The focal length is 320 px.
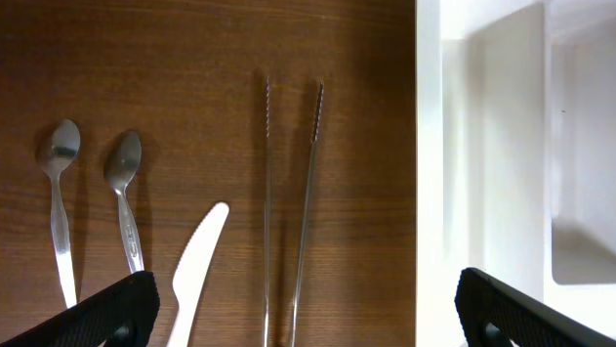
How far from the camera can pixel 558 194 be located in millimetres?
262

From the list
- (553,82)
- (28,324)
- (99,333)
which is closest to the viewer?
(99,333)

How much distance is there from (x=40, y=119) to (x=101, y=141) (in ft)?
0.149

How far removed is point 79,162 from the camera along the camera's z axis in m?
0.233

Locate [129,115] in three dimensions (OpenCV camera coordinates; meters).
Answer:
(-0.134, -0.043, 0.236)

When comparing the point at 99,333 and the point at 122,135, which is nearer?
the point at 99,333

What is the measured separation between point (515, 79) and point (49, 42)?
34.4cm

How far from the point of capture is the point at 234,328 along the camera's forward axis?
0.787 ft

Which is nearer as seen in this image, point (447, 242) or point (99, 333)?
point (99, 333)

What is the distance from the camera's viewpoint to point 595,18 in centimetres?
23.2

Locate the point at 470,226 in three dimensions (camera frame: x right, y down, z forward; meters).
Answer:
(0.132, 0.043, 0.257)

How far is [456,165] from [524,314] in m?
0.207

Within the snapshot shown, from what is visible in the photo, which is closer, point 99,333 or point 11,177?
point 99,333

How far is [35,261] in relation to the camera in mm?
229

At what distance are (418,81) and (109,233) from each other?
0.243 meters

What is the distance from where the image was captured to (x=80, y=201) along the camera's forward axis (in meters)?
0.232

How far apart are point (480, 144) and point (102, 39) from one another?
304 mm

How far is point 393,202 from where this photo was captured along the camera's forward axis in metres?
0.252

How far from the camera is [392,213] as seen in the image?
0.252m

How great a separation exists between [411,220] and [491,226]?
6.4 cm

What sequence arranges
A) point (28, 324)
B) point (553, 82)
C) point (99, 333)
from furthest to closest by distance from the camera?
point (553, 82)
point (28, 324)
point (99, 333)

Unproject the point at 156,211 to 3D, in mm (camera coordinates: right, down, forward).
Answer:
(-113, 28, 237)

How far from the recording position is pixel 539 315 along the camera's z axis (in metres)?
0.064
